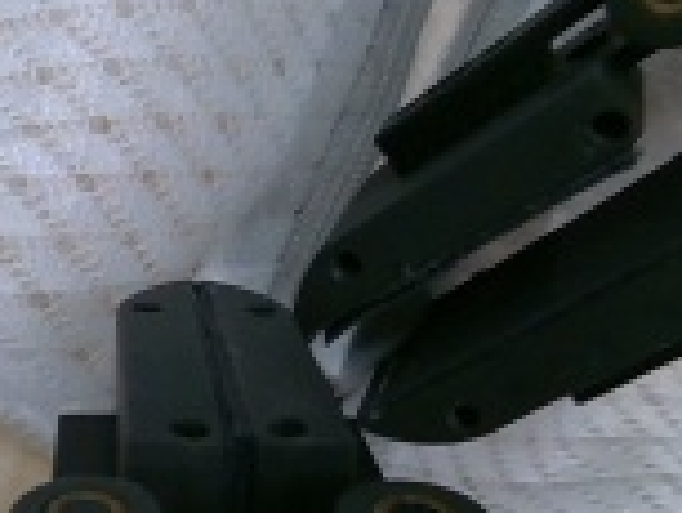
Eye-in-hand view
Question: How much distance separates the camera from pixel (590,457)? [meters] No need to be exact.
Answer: 0.14 m from the camera.

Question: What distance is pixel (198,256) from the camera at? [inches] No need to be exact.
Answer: 5 in, roughly.

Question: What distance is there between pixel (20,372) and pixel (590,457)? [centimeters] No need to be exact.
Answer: Just about 8 cm.

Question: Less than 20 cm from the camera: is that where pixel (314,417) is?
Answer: yes

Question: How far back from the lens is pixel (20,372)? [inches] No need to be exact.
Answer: Around 4 in.

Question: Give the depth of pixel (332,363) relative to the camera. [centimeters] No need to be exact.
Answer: 12 cm from the camera.

